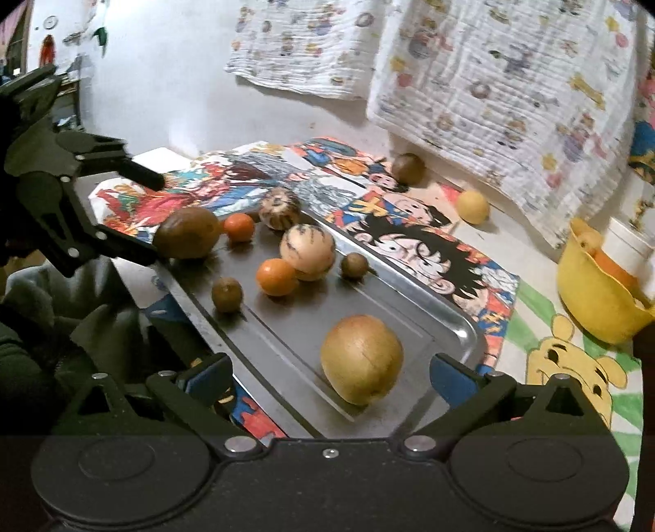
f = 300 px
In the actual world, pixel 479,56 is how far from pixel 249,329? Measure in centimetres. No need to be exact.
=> Around 53 centimetres.
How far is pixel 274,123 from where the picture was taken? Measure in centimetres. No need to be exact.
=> 74 centimetres from the camera.
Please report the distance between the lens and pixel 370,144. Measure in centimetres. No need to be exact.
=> The camera is 60 centimetres from pixel 370,144.
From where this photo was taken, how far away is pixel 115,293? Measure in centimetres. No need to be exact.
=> The camera is 24 centimetres from pixel 115,293.
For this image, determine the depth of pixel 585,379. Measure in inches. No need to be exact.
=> Close to 10 inches.
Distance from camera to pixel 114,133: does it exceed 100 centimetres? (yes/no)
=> yes
